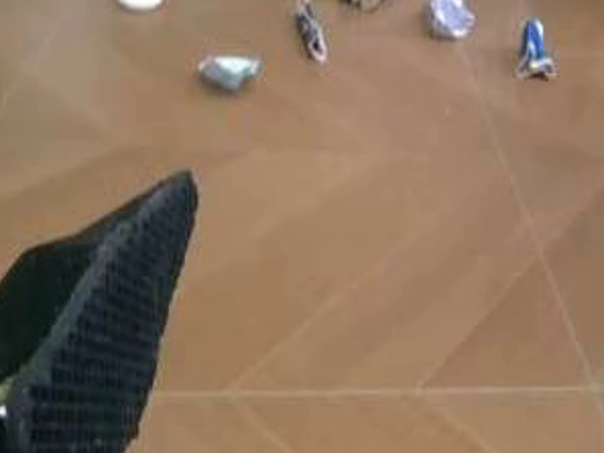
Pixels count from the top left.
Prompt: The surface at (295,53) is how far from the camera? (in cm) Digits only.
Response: 130.3

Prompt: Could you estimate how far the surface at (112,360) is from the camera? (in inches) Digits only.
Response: 3.5

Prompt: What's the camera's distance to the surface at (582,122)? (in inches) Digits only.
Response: 45.1

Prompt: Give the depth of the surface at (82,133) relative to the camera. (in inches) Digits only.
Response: 42.2

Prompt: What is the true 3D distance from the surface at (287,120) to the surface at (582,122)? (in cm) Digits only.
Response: 54.4

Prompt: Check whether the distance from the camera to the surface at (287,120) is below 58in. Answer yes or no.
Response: Yes.

